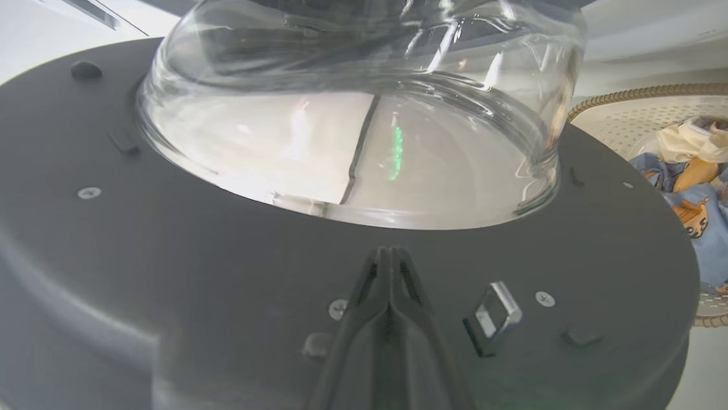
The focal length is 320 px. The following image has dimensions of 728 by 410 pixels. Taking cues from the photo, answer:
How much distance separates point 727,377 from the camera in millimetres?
364

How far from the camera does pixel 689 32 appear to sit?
24.1 centimetres

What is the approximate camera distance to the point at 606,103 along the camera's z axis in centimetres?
41.4

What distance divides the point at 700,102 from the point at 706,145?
5.2 centimetres

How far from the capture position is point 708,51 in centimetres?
25.5

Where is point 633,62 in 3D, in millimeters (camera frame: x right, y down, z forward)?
(287, -152, 328)

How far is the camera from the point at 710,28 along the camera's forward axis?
0.736 ft

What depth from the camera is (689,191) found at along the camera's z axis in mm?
350

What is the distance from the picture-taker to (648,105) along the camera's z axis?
14.99 inches

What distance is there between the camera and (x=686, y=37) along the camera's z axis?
24.9cm

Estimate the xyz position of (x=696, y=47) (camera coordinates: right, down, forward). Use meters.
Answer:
(0.288, -0.136, 0.258)

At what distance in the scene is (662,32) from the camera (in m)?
0.257

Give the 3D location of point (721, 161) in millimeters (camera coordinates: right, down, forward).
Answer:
(400, -49, 333)
